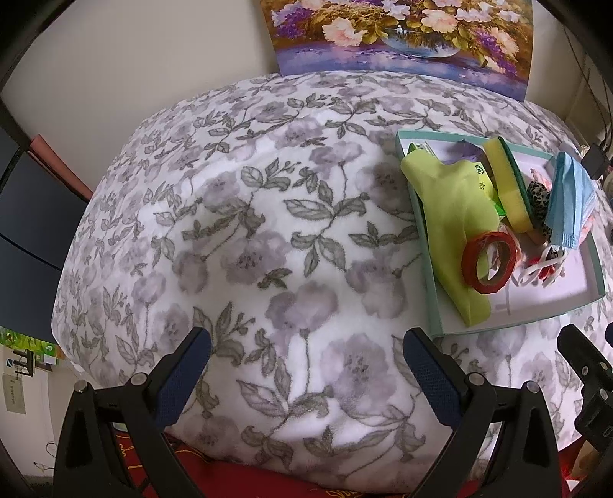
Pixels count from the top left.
From the camera, how far is the spot at pixel column 388, row 79? Roughly is fine. 339 millimetres.
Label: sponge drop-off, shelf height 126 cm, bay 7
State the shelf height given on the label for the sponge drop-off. 126 cm
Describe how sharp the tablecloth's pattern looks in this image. The floral pattern is in reasonably clear focus.
does the point at column 429, row 249 sit closer to the lens than the spot at pixel column 182, row 363 does No.
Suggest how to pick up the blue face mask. Pinch the fabric gently and lift slowly.
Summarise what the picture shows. A table with a grey floral cloth holds a bin of assorted items, including a sponge, a roll of red tape and a blue face mask, with a flower painting behind it and black gripper fingers in front.
